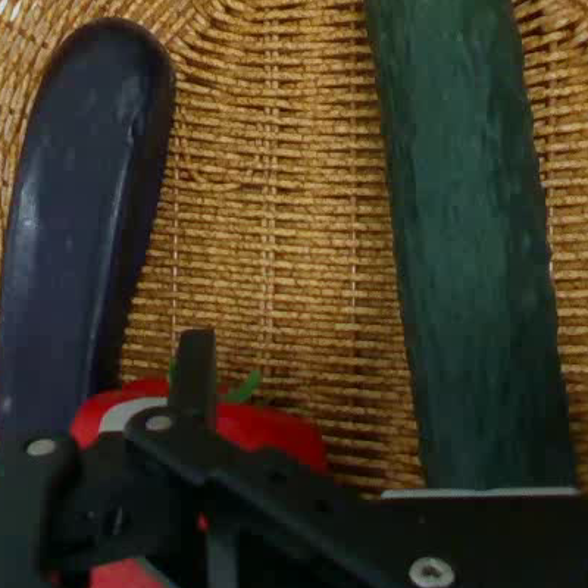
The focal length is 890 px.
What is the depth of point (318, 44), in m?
0.278
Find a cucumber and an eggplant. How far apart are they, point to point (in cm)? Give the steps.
Cucumber: at (463, 194), depth ~ 21.1 cm
Eggplant: at (78, 222), depth ~ 25.9 cm
Gap across the image ~ 10.1 cm
Depth gap = 25.9 - 21.1 = 4.8 cm
Distance = sqrt(gap across the image**2 + depth gap**2) = sqrt(10.1**2 + 4.8**2) = 11.2 cm
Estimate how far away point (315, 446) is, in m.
0.249
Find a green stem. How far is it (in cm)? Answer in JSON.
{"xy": [246, 387], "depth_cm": 27.1}
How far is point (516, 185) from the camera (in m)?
0.211
